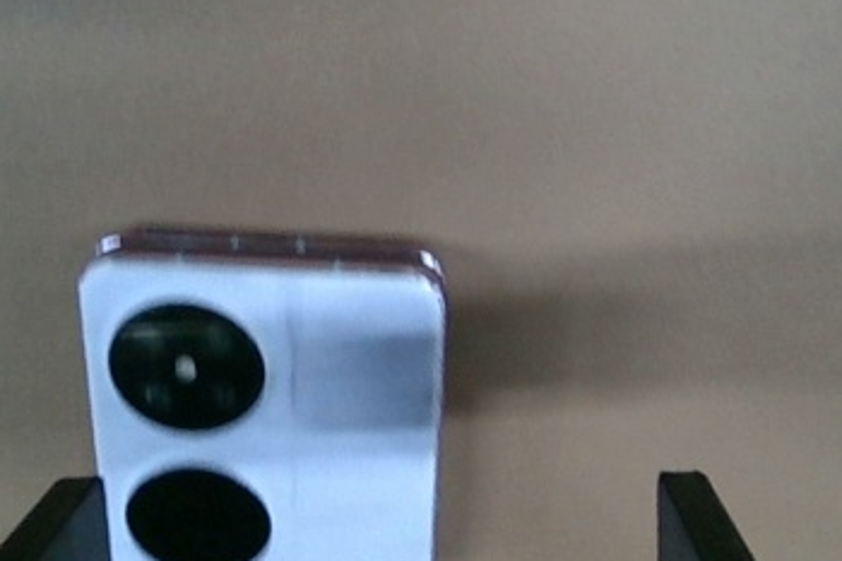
Operator: how much do i slide the jaws over and up or down so they're lined up on the phone @ (270, 424)
In cm, please. Answer in a sentence.
Robot: Shift 2.4 cm to the left and 0.1 cm up.
